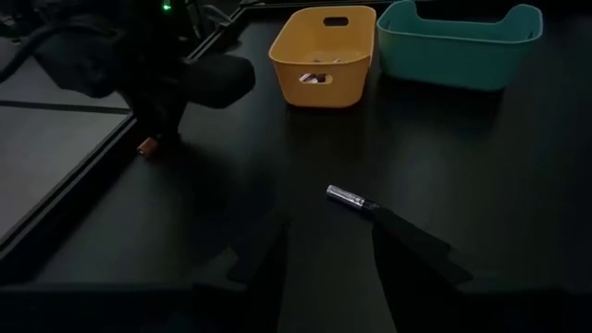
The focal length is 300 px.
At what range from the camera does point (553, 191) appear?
22.7cm

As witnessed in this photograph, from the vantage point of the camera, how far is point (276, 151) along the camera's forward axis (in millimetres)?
296

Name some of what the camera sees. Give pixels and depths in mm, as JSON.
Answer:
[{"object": "silver battery", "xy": [349, 196], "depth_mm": 236}]

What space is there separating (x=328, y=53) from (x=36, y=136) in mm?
2245

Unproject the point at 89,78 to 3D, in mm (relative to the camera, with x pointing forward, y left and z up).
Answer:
(204, 144, 63)

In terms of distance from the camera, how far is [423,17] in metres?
0.474

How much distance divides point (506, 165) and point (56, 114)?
260.4 cm

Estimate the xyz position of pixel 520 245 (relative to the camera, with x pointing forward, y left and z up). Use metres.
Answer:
(0.200, -0.150, -0.052)

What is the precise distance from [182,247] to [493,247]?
224 millimetres

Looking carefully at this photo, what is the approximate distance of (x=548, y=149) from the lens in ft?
0.840

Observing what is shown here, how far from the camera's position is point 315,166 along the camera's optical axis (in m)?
0.275

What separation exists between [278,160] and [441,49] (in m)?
0.199

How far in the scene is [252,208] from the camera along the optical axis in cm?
24.9

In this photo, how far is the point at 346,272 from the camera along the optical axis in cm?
20.2

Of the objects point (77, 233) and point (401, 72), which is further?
point (401, 72)

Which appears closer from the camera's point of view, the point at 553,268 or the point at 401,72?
the point at 553,268

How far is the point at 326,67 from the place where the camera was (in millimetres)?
286
